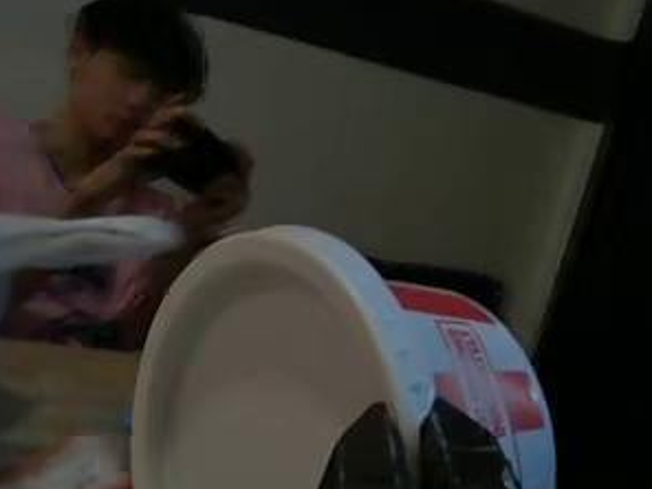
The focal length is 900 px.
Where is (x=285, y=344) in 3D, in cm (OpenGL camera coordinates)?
(-0.6, -1.5, -13.4)

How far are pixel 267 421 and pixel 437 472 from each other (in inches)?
2.10

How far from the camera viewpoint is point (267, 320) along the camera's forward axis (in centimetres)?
13.6

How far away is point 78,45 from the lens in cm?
112.6

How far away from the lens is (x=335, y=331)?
0.408 feet

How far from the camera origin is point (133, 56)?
3.628 feet

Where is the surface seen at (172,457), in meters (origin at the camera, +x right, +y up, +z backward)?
(-0.027, -0.037, -0.155)

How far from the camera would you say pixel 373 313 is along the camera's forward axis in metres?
0.11

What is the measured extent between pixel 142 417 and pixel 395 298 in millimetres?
63

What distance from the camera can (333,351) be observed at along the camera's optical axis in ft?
0.41

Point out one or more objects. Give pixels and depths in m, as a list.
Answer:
- tilted cup [225,441]: 0.145 m

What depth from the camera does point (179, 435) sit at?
0.15 m

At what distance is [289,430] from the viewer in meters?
0.13
